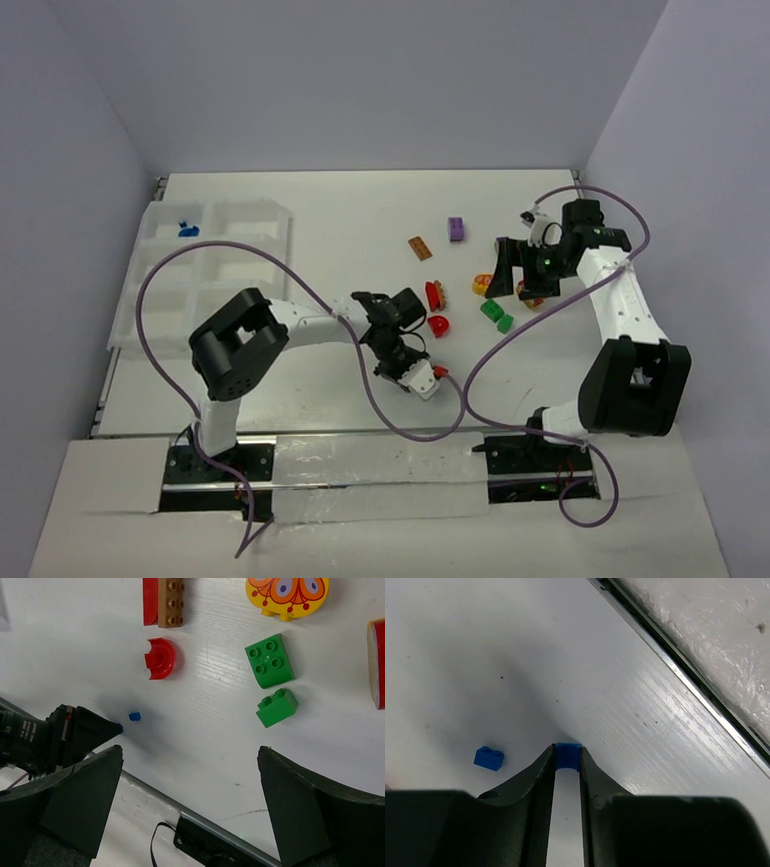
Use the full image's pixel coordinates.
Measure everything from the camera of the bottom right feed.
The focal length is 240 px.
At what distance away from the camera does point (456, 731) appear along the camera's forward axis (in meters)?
0.15

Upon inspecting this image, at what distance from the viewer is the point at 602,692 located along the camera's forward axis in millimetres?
144

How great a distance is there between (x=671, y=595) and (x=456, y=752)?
163mm

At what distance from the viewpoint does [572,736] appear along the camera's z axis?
0.15m

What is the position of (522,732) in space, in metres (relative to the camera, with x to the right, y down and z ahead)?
(-0.035, 0.005, 0.152)

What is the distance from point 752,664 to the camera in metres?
0.13

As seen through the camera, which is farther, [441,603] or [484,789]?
[484,789]

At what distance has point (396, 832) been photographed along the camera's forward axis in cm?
3.1

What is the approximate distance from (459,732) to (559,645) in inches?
3.40

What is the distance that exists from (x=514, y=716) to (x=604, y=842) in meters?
0.12

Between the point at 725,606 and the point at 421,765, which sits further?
the point at 421,765

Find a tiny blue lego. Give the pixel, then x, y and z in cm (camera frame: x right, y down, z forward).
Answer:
(566, 757), at (-0.6, 2.1, 14.7)

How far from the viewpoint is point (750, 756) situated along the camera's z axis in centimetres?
14.6

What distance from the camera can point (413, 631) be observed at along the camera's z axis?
14.4 centimetres

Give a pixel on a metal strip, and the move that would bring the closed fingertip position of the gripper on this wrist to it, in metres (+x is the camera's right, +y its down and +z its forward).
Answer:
[686, 680], offset (0.072, -0.044, -0.009)

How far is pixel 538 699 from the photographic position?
0.15 m

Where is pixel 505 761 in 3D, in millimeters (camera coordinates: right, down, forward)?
(-47, 25, 156)

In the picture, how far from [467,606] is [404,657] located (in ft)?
0.17
